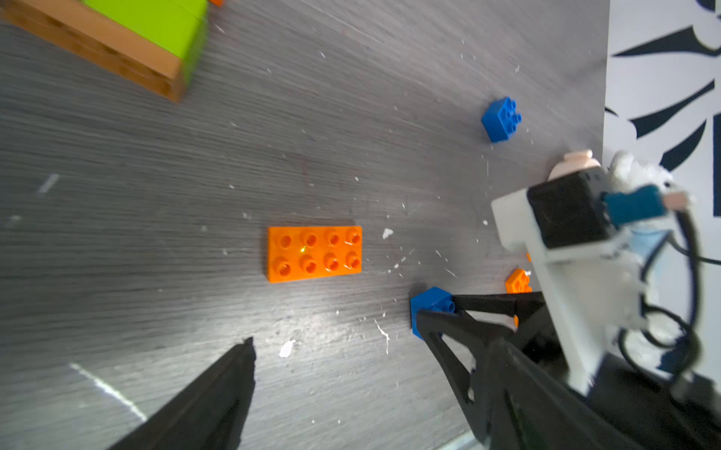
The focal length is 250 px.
### Distance-wise, which is closer to the fingertips: the orange brick at [309, 252] or the blue brick at [501, 119]? Answer in JSON.
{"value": "orange brick"}

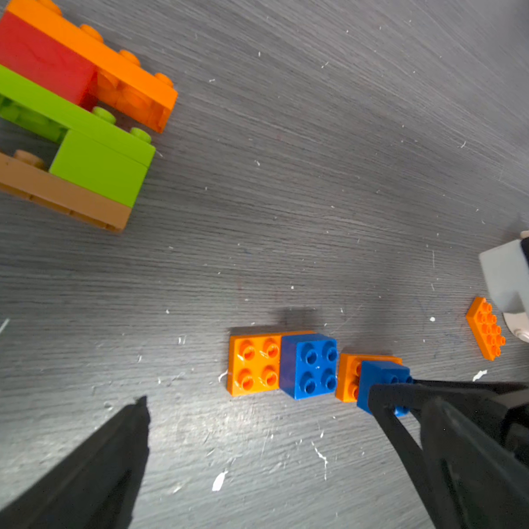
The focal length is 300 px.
### Distance-wise, which is closer to the fingertips: the blue brick at [309, 351] or the orange brick at [480, 314]? Answer in JSON.
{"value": "blue brick"}

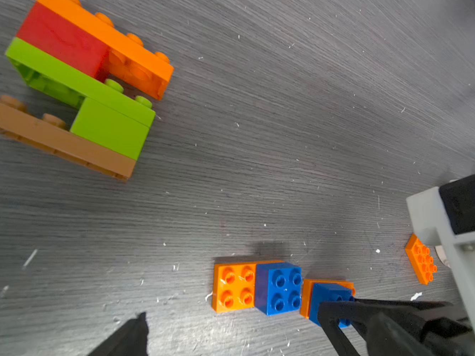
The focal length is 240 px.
### Distance-wise, which is closer to the fingertips: the blue brick at [279, 277] or the orange brick at [417, 251]? Answer in JSON.
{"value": "blue brick"}

